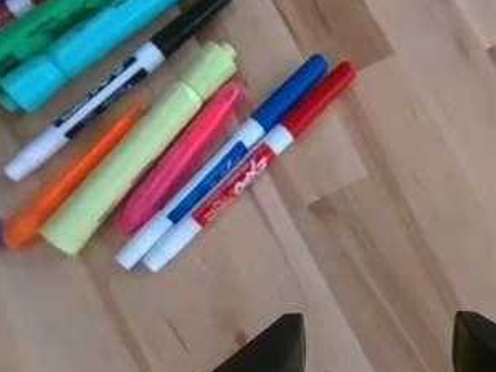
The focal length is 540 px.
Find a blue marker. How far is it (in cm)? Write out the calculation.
Location: (267, 116)
Edges: (123, 265), (325, 57)
Size in the image = √((325 - 123)² + (265 - 57)²) = 290 px
Real size ≈ 13.9 cm
Distance = focal length · real size / size in the image = 540 · 13.9 / 290 = 25.9 cm
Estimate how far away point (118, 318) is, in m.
0.25
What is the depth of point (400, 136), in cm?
27.5
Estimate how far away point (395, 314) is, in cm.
26.0
